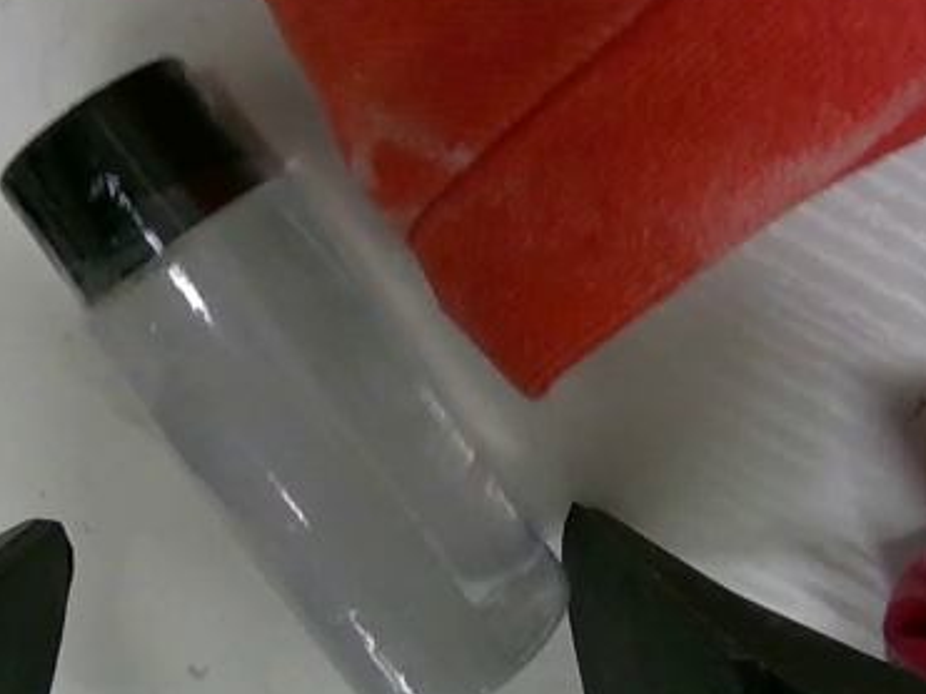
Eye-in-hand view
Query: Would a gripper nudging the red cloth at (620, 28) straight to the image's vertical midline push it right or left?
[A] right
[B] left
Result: [B]
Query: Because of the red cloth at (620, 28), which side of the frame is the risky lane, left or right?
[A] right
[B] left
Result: [A]
